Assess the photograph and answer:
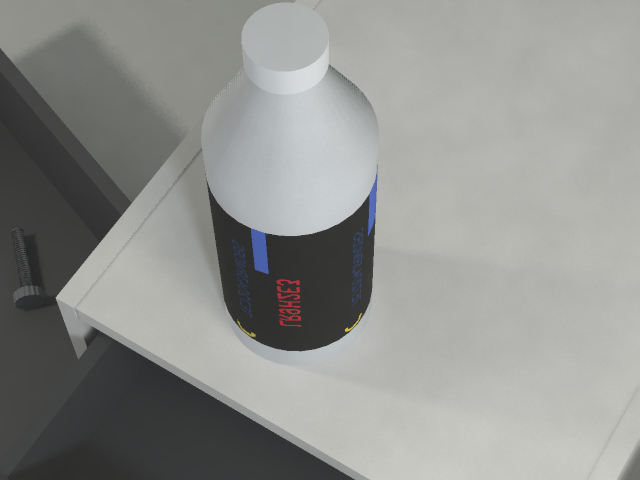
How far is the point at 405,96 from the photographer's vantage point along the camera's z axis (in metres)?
0.703

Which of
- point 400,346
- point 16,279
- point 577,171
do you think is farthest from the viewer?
point 16,279

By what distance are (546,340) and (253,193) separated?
0.186 meters

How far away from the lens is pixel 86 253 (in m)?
1.136

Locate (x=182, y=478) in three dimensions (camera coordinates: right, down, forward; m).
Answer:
(-0.067, 0.116, 0.685)

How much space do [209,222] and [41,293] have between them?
1.524 feet

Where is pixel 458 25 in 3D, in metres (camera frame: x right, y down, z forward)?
(0.071, -0.111, 0.726)

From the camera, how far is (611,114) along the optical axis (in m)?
0.697

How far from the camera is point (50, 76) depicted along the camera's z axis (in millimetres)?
1230

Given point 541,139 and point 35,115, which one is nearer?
point 541,139

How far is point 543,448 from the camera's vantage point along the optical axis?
1.995 ft

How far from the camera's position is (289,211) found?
0.515 m

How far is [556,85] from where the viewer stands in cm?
70.6

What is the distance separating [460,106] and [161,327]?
187 millimetres

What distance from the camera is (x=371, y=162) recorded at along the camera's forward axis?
52.3cm

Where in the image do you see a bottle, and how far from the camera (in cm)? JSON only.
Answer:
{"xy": [292, 192], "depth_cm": 51.0}

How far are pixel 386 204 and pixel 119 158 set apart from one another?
1.821 feet

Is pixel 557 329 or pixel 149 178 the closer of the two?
pixel 557 329
